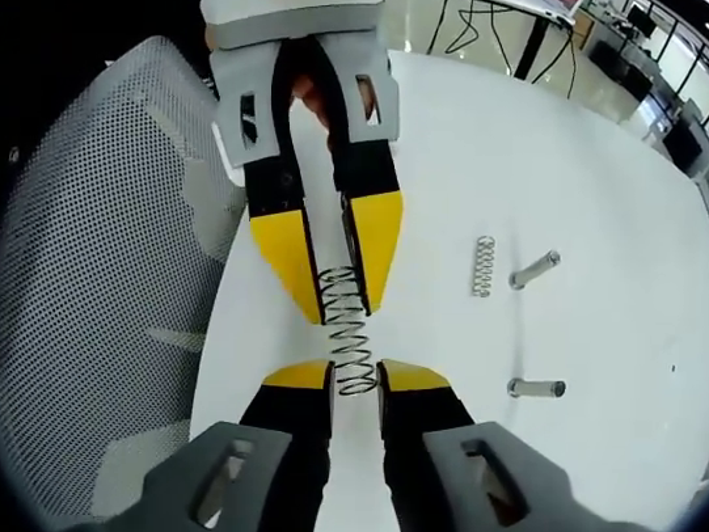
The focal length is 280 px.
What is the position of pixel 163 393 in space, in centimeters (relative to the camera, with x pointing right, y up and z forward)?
(-15.9, -11.1, 17.5)

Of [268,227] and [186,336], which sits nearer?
[268,227]

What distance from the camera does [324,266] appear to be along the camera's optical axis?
22.2cm

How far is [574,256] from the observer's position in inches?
9.34

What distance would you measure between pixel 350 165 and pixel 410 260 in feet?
0.441

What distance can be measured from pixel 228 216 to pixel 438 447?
0.253 metres

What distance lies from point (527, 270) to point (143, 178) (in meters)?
0.314

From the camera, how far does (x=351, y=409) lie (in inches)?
6.96

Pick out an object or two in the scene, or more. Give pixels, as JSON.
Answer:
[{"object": "grey mesh chair", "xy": [100, 250]}, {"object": "spring", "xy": [347, 329]}]

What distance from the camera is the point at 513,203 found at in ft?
0.847

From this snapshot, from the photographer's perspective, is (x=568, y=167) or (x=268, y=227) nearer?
(x=268, y=227)

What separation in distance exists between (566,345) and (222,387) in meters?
0.298

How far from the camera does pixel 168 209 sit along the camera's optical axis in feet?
0.602

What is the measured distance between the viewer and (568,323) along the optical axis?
20.7cm

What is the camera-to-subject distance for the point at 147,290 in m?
0.171

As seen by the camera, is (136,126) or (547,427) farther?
(547,427)

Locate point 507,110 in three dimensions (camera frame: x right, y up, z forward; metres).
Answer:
(0.234, 0.229, 0.324)

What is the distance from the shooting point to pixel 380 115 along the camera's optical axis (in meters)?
0.103
